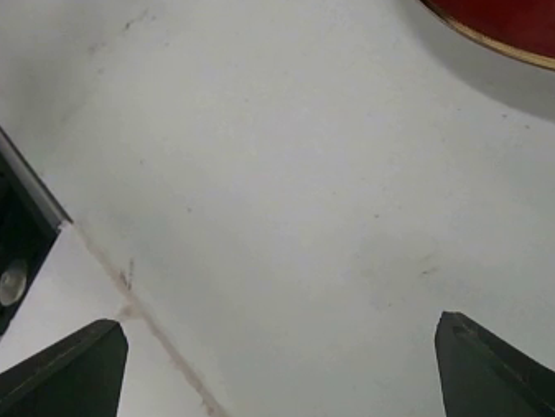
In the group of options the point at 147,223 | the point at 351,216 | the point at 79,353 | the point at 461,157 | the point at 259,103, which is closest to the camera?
the point at 79,353

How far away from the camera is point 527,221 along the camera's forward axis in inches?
8.06

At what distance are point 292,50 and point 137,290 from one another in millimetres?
140

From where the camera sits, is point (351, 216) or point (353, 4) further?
point (353, 4)

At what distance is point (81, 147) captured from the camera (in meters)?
0.410

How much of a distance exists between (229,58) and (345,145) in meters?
0.103

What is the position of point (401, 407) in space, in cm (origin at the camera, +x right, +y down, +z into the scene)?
(4.1, 6.6, 21.1)

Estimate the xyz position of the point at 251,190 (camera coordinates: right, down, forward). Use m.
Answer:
(-0.012, -0.008, 0.295)

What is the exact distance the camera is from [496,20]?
8.91 inches

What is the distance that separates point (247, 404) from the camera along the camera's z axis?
0.254 meters

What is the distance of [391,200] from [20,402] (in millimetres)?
171

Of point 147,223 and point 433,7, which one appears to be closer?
point 433,7

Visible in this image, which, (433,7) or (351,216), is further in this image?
(351,216)

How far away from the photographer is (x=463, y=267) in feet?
0.702

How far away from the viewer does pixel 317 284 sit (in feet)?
0.828

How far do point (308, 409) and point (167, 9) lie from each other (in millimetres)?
266

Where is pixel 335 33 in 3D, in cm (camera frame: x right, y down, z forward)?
(2.6, -7.8, 29.4)

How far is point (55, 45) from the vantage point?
19.28 inches

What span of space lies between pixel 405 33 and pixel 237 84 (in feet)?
0.312

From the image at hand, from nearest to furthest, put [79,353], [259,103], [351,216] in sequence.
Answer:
[79,353] < [351,216] < [259,103]

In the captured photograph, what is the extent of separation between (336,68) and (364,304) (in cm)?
10.9

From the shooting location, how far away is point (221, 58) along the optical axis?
34.5 centimetres

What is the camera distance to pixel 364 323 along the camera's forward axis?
23.2cm
